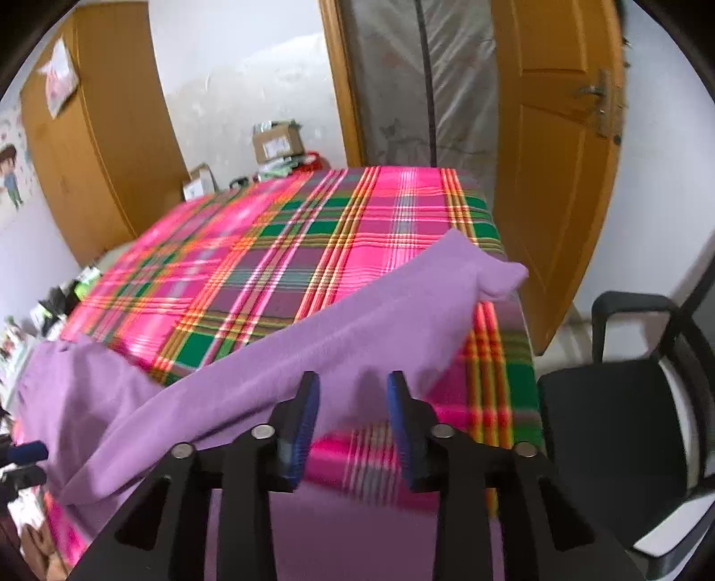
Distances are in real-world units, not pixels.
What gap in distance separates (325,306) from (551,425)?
47.2 cm

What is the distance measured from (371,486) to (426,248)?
234mm

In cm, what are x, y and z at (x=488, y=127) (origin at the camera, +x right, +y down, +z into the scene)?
(75.8, -102.7, 120.1)

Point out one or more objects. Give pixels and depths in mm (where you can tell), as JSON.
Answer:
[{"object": "orange door", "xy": [559, 157], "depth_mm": 605}, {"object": "black mesh office chair", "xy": [626, 425]}]

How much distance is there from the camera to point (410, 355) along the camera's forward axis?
0.184 m

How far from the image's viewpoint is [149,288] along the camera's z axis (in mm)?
334

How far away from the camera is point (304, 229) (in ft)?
1.159

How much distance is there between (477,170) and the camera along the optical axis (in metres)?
1.418

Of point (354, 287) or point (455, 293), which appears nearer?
point (455, 293)

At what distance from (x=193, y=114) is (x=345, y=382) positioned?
1.643 metres

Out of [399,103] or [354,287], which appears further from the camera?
[399,103]

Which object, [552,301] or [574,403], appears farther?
[552,301]

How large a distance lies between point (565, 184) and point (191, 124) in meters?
1.750

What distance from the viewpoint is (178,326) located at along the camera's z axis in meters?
0.260

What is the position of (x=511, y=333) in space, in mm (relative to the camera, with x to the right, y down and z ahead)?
(122, 22, 193)

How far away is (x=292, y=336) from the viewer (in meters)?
0.198

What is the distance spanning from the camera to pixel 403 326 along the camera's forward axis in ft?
0.648

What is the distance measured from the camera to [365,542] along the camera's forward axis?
0.110 m
